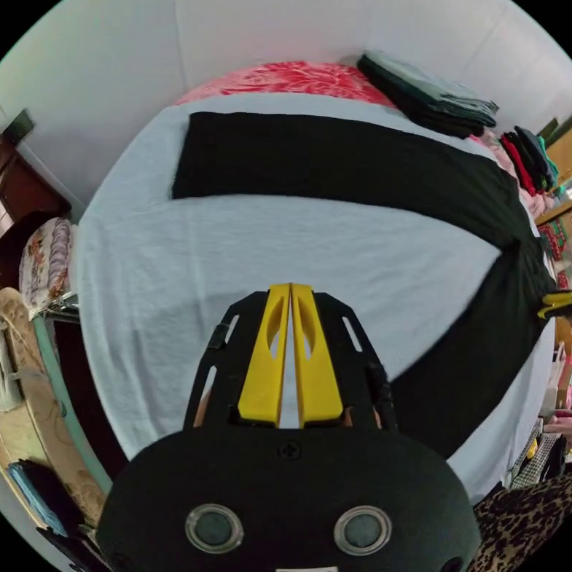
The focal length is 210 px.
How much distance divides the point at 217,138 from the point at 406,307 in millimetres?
432

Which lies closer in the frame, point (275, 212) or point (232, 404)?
point (232, 404)

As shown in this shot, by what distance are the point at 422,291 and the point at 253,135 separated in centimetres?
40.2

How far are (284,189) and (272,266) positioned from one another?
128 millimetres

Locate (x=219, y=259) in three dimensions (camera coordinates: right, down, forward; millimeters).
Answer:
(-86, -35, 258)

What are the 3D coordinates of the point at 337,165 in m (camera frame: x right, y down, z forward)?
(0.091, -0.215, 0.321)

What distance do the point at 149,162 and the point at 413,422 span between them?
24.46 inches

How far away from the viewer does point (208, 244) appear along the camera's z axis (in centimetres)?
26.0

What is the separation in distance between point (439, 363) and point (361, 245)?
229mm

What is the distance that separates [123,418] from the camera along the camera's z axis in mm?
190

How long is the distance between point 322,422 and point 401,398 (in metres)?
0.268

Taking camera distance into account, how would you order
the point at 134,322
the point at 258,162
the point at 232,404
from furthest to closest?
the point at 258,162 > the point at 134,322 > the point at 232,404

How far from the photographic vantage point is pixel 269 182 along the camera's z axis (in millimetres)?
294

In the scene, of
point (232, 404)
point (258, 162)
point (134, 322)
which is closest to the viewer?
point (232, 404)

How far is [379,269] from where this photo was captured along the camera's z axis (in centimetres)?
28.6

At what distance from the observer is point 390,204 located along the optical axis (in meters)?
0.320

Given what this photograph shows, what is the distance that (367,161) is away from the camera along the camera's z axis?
33.6 centimetres

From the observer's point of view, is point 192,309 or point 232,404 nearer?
point 232,404

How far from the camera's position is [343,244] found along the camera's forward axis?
0.286m

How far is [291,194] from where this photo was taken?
0.294 meters

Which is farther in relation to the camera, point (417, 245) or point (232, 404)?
point (417, 245)

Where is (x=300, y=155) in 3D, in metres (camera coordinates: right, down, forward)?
(0.025, -0.227, 0.315)

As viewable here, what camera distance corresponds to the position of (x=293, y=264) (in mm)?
269
